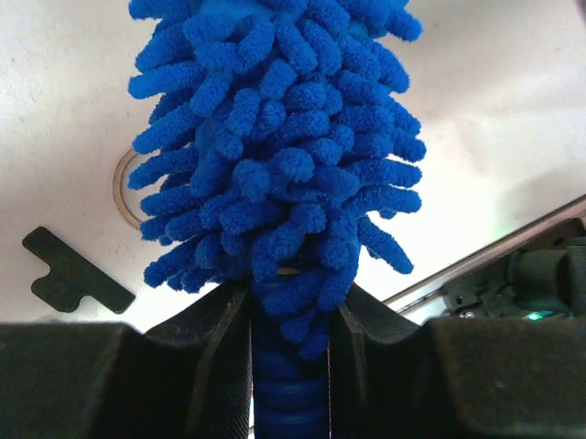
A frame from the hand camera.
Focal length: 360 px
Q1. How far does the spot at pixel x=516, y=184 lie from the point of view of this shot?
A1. It's about 0.409 m away.

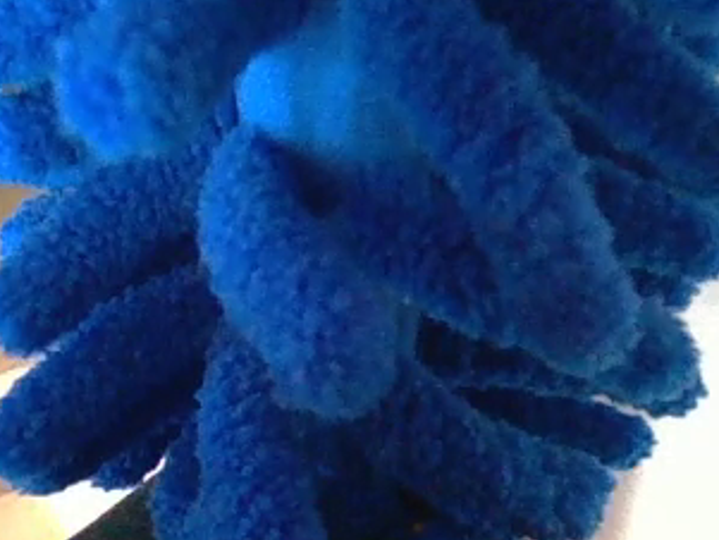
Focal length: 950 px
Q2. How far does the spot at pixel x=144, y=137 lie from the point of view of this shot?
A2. It's about 0.061 m away.

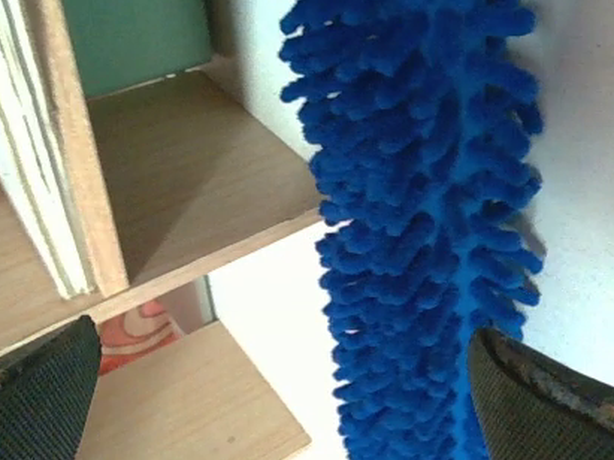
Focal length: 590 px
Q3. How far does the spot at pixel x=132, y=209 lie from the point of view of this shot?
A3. It's about 0.275 m away.

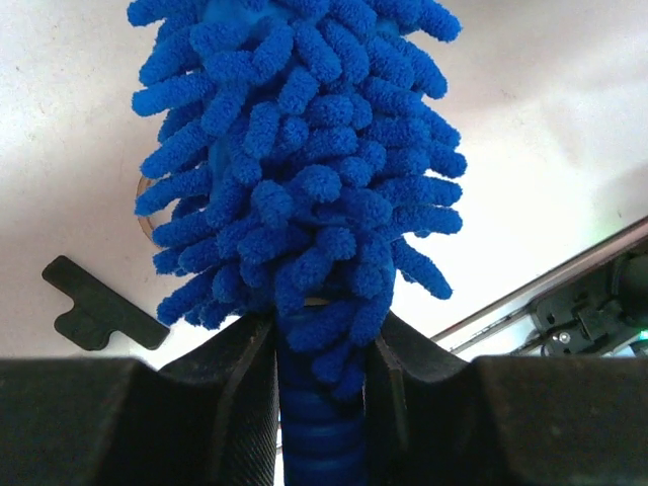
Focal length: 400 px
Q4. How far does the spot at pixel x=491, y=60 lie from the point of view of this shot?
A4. It's about 0.358 m away.

